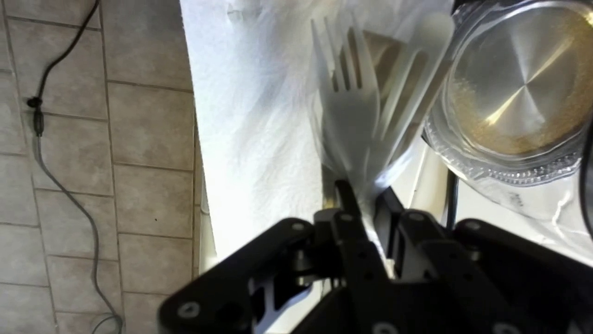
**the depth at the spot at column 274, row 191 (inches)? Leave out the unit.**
12.9

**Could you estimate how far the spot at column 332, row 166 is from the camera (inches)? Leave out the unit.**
7.1

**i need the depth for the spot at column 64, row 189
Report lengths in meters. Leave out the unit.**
1.320

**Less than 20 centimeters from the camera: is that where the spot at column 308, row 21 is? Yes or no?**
No.

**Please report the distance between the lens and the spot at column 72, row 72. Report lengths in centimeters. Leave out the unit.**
115.6

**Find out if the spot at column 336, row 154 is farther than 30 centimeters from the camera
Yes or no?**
No.

